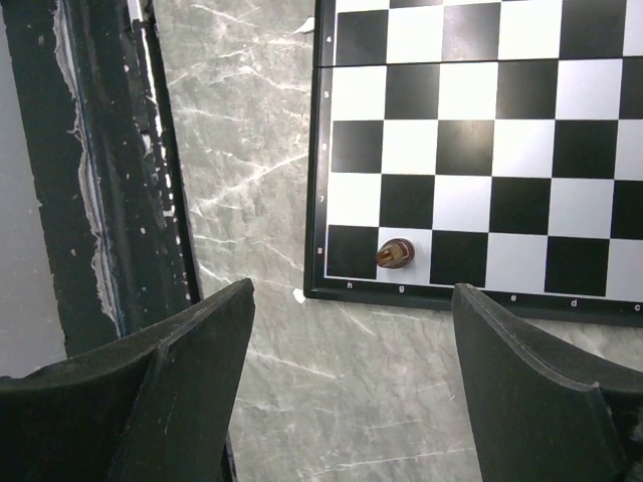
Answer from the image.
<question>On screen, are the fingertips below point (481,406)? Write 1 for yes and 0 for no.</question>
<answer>0</answer>
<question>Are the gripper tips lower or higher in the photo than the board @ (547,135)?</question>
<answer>lower</answer>
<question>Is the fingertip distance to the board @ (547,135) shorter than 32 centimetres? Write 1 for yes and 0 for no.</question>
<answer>1</answer>
